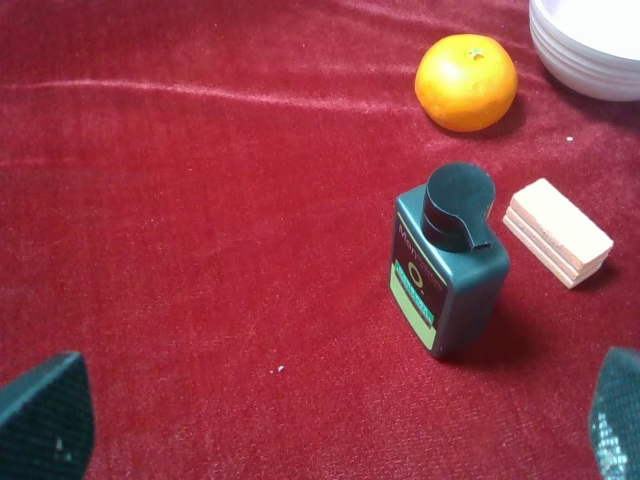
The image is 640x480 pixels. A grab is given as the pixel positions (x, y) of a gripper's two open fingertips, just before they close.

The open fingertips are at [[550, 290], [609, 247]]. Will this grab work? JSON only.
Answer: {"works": true}

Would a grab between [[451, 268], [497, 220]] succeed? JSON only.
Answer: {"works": false, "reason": "finger_hits_object"}

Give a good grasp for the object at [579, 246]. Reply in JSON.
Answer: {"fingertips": [[508, 198], [591, 292]]}

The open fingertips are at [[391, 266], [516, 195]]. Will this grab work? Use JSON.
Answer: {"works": true}

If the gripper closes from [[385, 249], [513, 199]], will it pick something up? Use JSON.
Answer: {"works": true}

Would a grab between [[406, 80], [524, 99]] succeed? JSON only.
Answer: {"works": true}

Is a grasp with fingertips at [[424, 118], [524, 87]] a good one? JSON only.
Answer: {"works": true}

